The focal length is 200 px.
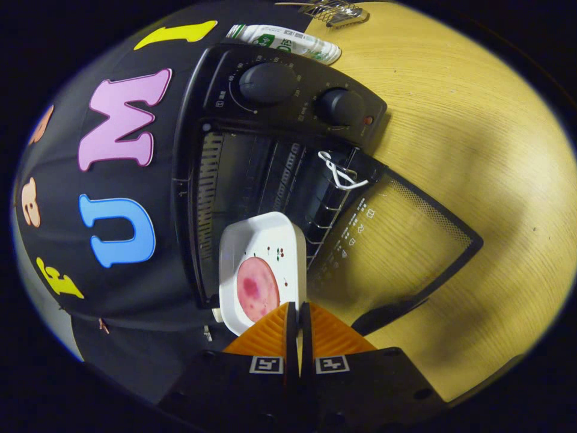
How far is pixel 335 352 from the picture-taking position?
2.83 inches

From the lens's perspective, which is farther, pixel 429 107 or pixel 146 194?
pixel 146 194

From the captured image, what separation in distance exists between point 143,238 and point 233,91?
2.327ft

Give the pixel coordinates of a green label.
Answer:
[285, 41]

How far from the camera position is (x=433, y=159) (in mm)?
141

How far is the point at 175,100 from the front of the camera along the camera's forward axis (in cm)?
40.3

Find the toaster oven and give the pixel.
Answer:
(249, 180)

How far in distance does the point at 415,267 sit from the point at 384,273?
1.57 inches

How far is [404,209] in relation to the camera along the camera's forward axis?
0.571ft

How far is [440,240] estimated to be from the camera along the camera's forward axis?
0.140 m

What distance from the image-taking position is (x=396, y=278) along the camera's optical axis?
181 millimetres

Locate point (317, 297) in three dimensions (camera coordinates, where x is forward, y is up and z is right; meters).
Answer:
(0.310, -0.160, 0.047)

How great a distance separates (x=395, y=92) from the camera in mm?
158

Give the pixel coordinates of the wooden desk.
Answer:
[489,180]

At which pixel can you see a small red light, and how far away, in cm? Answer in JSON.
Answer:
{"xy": [369, 119], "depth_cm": 14.9}

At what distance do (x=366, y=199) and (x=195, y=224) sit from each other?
0.184m

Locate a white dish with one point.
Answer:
(264, 247)

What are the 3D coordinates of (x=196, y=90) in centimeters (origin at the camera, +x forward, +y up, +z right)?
(8.5, 8.7, -5.7)

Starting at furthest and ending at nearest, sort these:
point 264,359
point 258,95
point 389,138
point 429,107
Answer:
point 389,138
point 429,107
point 258,95
point 264,359

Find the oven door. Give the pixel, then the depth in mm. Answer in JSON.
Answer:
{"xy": [399, 240], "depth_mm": 180}

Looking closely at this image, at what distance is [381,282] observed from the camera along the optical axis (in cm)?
19.9

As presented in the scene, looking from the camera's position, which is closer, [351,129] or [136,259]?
[351,129]

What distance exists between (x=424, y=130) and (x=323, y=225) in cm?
16.4
